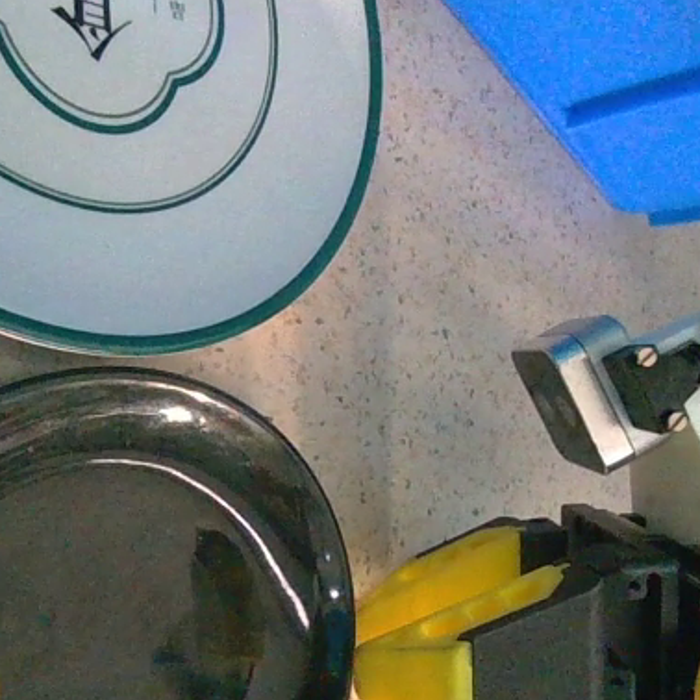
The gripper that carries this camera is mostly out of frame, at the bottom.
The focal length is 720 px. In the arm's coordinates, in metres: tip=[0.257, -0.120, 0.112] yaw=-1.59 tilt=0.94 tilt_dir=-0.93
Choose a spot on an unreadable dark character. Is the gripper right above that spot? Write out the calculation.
Unreadable dark character: at (97, 13)
Where the gripper would land: (25, 568)
Offset right in the image ≈ 0.012 m
Offset up in the image ≈ 0.131 m
Image right, in the arm's axes = (cos(yaw), sin(yaw)) = (cos(-1.59), sin(-1.59)) = (-0.019, -1.000)
Image up, in the arm's axes = (-sin(yaw), cos(yaw)) = (1.000, -0.019)
Move = offset right × image right + offset up × image up = 0.012 × (-0.019, -1.000) + 0.131 × (1.000, -0.019) = (0.131, -0.014) m
New position = tip + move = (0.257, -0.120) + (0.131, -0.014) = (0.388, -0.134) m
Distance to move = √(0.131² + (-0.014)²) = 0.132 m
Lined up (within 0.02 m)? 0.132 ≥ 0.02, so no
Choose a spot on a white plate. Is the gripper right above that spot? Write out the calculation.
White plate: at (15, 145)
Where the gripper would land: (25, 568)
Offset right in the image ≈ -0.005 m
Offset up in the image ≈ 0.095 m
Image right, in the arm's axes = (cos(yaw), sin(yaw)) = (cos(-1.59), sin(-1.59)) = (-0.019, -1.000)
Image up, in the arm's axes = (-sin(yaw), cos(yaw)) = (1.000, -0.019)
Move = offset right × image right + offset up × image up = -0.005 × (-0.019, -1.000) + 0.095 × (1.000, -0.019) = (0.095, 0.003) m
New position = tip + move = (0.257, -0.120) + (0.095, 0.003) = (0.352, -0.117) m
Distance to move = √(0.095² + 0.003²) = 0.095 m
Lined up (within 0.02 m)? 0.095 ≥ 0.02, so no
